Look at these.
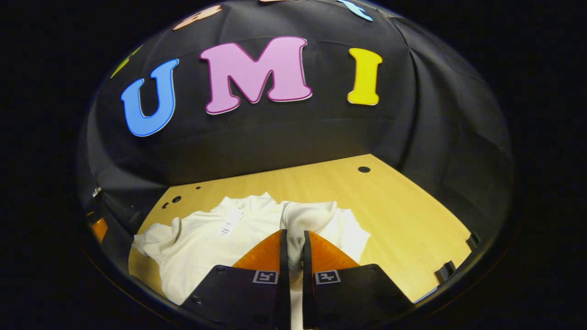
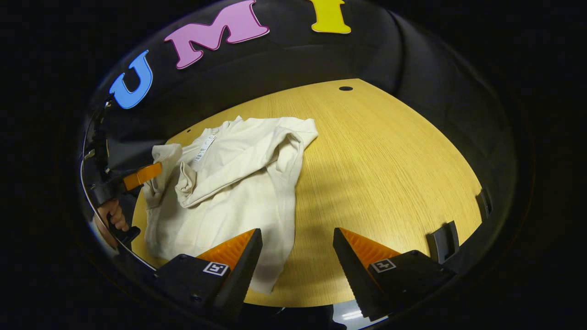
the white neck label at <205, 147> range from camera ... 412 mm
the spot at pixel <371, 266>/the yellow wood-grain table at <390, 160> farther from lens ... The yellow wood-grain table at <390, 160>
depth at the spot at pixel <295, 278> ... 148 mm
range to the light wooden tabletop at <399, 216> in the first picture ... 319 mm
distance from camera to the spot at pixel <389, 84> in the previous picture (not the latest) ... 455 mm
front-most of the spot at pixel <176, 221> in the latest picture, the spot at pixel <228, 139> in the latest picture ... The spot at pixel <176, 221> in the latest picture
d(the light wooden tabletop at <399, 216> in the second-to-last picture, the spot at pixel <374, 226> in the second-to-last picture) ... 93 mm
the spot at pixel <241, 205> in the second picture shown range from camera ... 230 mm
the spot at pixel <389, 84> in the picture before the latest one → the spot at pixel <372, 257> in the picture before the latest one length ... 738 mm
